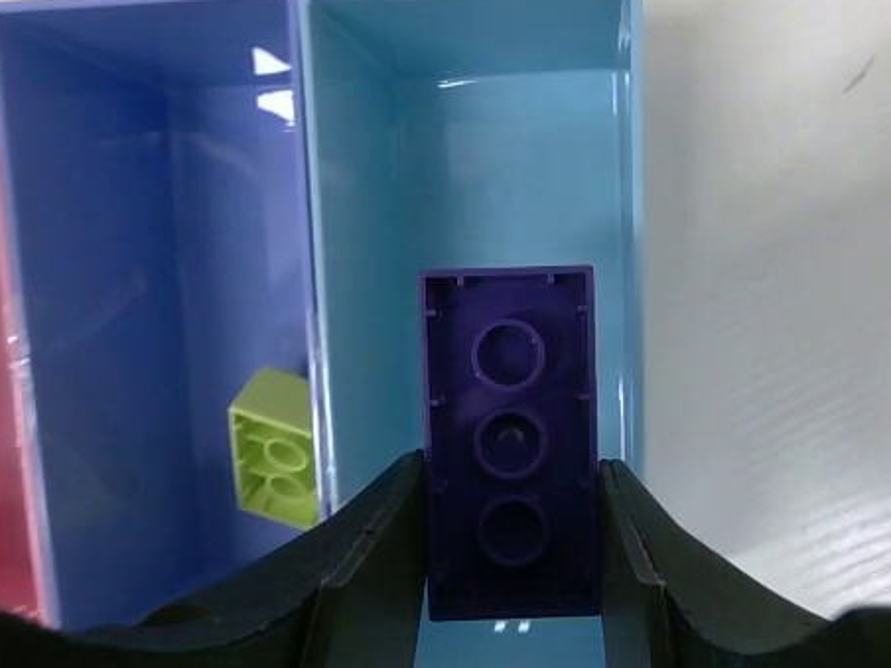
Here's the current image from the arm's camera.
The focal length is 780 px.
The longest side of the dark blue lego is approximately 6.3 cm.
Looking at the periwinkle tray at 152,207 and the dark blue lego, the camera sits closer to the dark blue lego.
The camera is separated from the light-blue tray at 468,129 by 23.4 cm.
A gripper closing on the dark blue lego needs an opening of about 3.0 cm.
